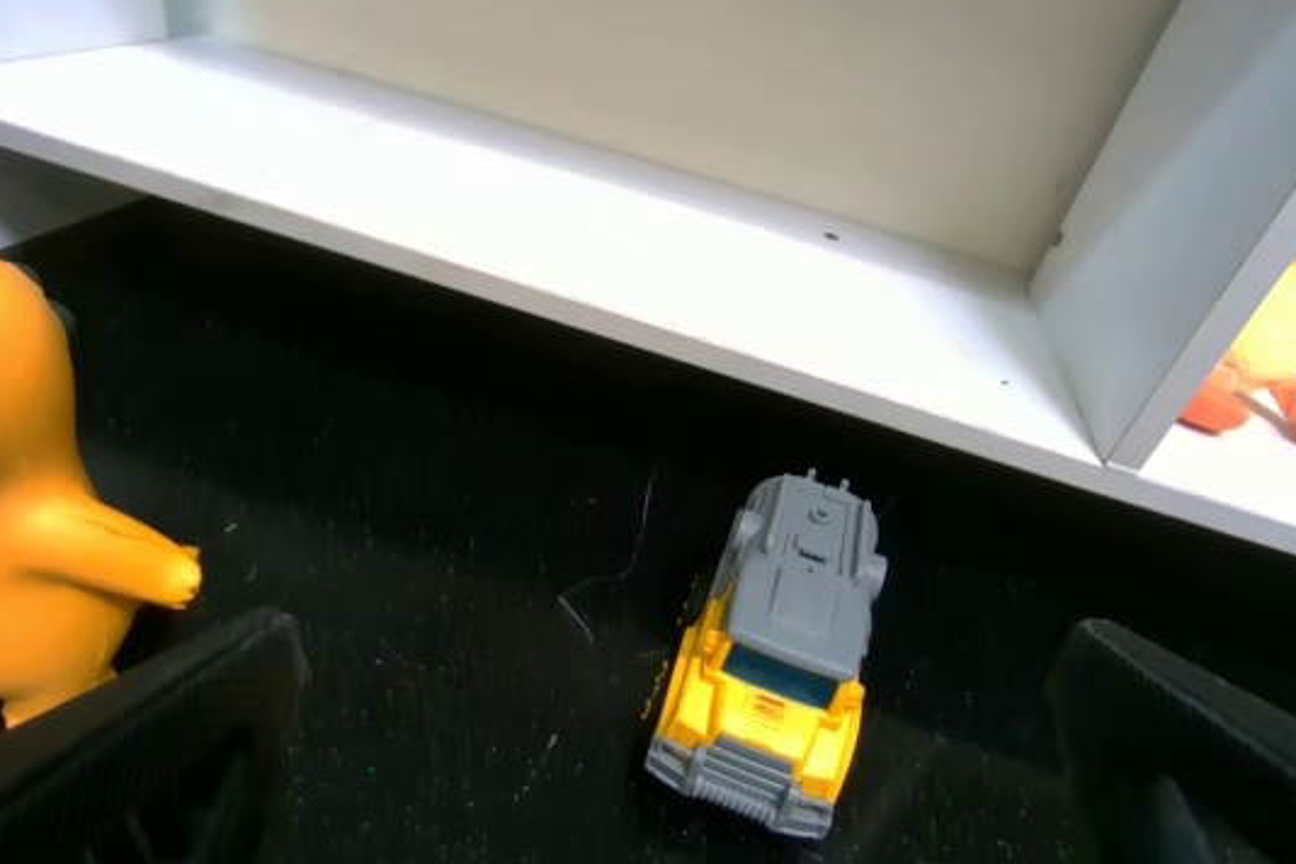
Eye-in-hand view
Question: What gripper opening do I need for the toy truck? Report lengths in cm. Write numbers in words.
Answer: Five centimetres

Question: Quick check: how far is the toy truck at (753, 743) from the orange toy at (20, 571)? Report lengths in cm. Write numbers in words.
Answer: Twenty centimetres

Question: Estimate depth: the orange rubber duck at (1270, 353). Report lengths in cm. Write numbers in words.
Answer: Thirty-two centimetres

